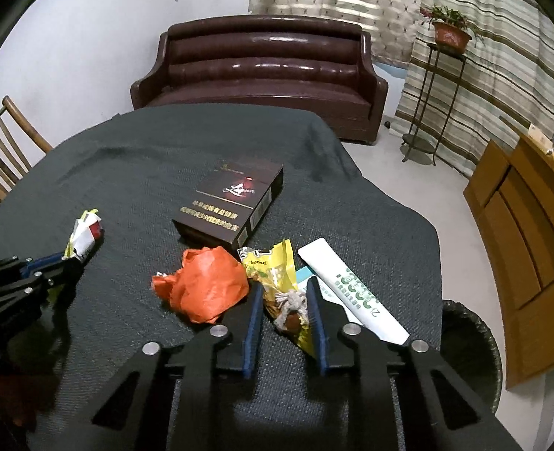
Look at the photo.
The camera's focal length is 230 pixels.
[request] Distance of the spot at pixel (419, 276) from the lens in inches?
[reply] approximately 5.8 in
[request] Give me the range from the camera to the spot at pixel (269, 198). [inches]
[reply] approximately 7.2 in
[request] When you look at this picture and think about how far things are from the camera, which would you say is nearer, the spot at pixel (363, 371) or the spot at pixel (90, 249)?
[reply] the spot at pixel (363, 371)
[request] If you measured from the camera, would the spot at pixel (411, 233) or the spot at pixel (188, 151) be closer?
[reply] the spot at pixel (411, 233)
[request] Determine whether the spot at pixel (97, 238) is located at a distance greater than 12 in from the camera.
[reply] no
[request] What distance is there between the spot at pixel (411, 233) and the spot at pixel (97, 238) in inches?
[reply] approximately 11.6 in
